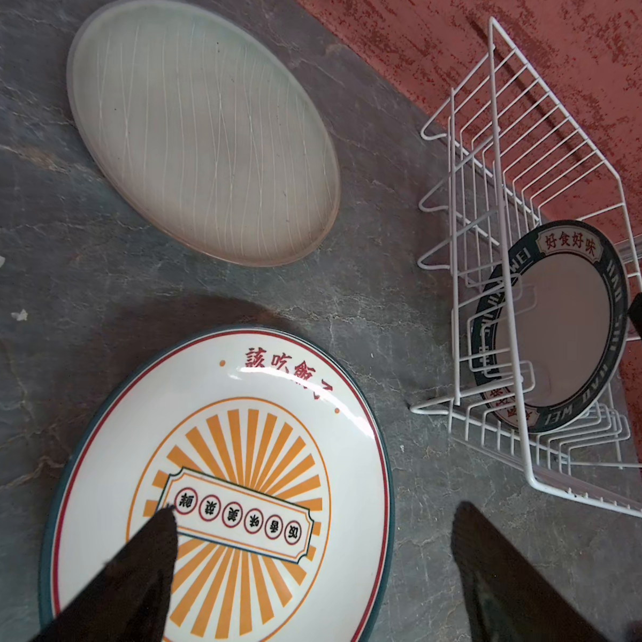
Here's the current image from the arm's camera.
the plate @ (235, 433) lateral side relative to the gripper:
left
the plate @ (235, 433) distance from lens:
224 millimetres
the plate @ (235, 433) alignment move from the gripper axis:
left by 49 millimetres / down by 73 millimetres
